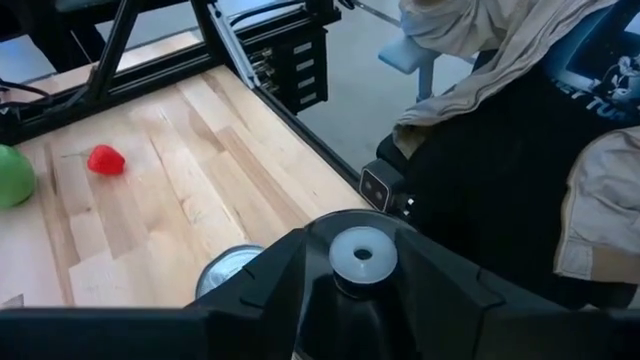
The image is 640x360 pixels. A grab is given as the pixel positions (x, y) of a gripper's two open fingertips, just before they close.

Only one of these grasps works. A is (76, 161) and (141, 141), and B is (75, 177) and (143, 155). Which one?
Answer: B

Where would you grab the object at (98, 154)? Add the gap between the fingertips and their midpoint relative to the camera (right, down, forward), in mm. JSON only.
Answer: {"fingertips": [[84, 169], [136, 162]], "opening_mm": 70, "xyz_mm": [-290, -23, 439]}

